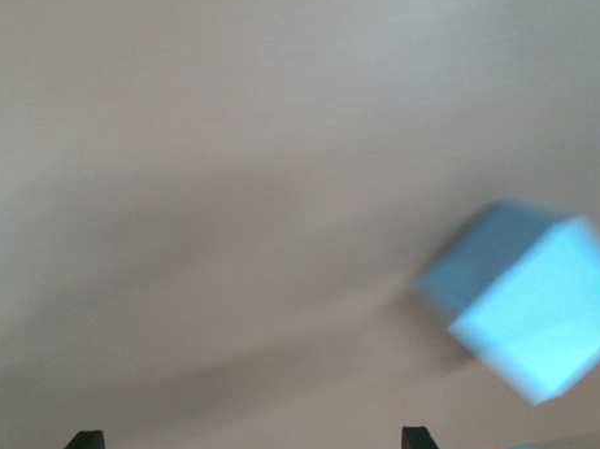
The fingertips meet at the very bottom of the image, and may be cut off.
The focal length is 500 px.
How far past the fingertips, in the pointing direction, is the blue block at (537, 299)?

1.9 inches.

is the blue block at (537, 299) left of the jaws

No.

